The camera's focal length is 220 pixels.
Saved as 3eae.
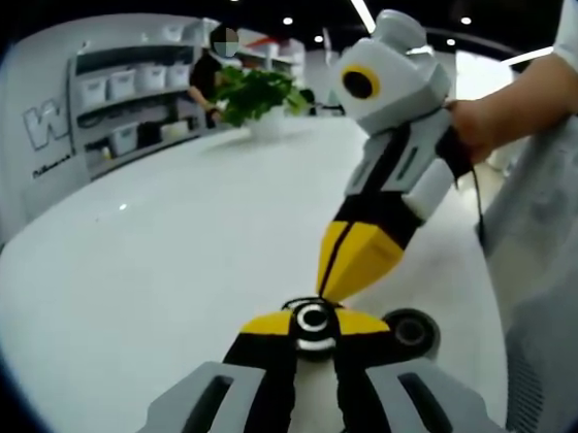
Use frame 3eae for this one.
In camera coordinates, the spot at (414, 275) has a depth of 6.4 inches.
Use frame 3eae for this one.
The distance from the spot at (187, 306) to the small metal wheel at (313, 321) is 4.2 inches.
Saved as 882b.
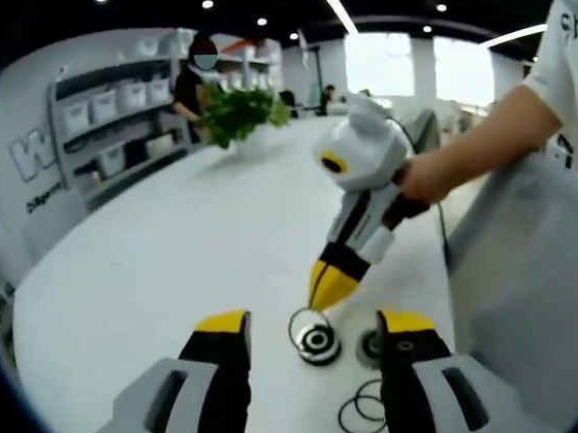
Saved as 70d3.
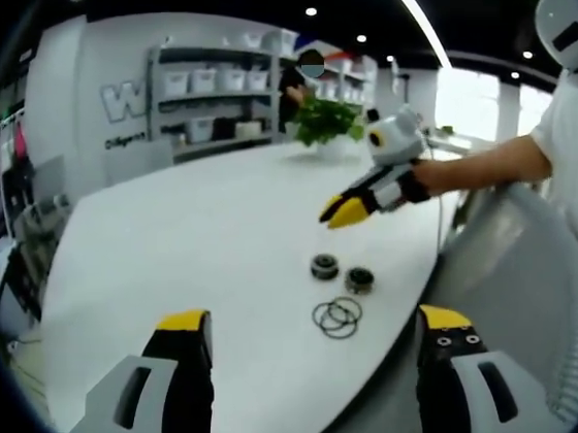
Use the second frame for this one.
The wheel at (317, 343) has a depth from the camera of 7.2 inches.
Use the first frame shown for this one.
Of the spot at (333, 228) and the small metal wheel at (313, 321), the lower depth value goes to the small metal wheel at (313, 321).
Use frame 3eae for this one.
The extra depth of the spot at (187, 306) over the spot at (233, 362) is 3.6 inches.
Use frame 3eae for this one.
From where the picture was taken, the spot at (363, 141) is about 26.4 inches away.
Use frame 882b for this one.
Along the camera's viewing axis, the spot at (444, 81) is 130.1 inches out.
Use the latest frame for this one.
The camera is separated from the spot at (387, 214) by 19.1 inches.
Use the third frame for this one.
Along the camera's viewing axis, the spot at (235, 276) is 12.8 inches out.
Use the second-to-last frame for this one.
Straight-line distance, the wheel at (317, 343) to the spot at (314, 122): 62.0 inches.
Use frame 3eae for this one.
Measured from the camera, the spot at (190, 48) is 68.5 inches away.
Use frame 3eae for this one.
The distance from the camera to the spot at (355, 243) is 4.3 inches.
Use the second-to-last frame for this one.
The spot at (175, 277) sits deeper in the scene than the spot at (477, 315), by 5.9 inches.
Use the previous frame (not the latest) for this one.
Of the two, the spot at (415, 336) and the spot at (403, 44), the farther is the spot at (403, 44).
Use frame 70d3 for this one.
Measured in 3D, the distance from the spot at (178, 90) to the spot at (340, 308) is 88.4 inches.
